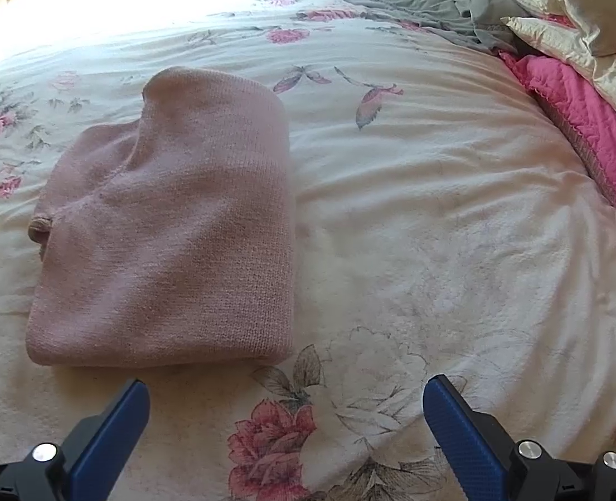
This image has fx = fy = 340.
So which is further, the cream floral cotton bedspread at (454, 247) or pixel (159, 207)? the cream floral cotton bedspread at (454, 247)
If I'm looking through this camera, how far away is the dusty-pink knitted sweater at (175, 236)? around 22.3 centimetres
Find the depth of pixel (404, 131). around 40.0 centimetres
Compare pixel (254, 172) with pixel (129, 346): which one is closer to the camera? pixel (129, 346)
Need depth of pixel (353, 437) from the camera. around 20.7 centimetres
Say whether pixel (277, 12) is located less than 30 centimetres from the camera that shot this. no
